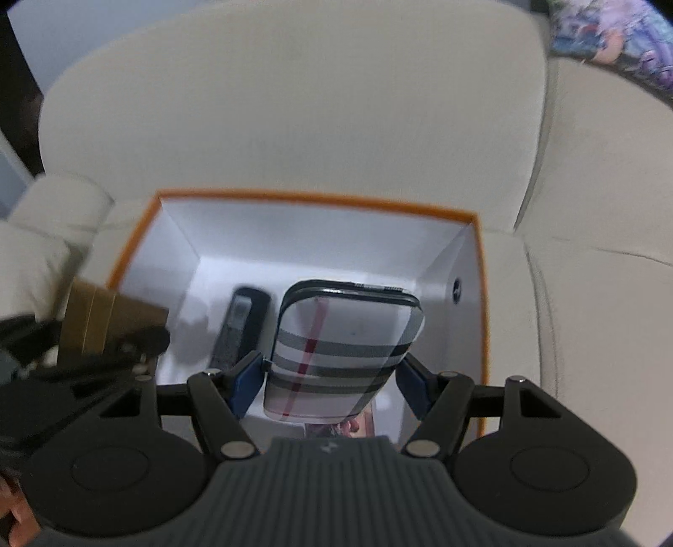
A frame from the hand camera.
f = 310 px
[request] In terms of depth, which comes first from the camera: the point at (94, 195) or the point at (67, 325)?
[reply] point at (67, 325)
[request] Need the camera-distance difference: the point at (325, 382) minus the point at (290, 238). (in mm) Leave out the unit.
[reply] -185
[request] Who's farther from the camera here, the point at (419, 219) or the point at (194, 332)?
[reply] point at (194, 332)
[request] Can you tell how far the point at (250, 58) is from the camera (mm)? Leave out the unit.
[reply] 336
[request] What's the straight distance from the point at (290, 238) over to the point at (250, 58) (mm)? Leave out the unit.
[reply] 268
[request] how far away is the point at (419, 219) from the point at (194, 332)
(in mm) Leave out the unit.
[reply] 247
